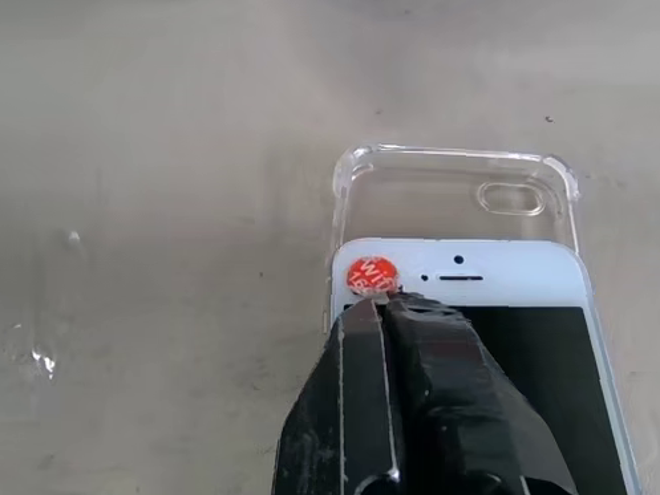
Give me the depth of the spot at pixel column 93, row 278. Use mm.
122 mm
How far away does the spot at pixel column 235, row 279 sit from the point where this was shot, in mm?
122 mm
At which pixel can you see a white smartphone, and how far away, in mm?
column 498, row 270, 111 mm
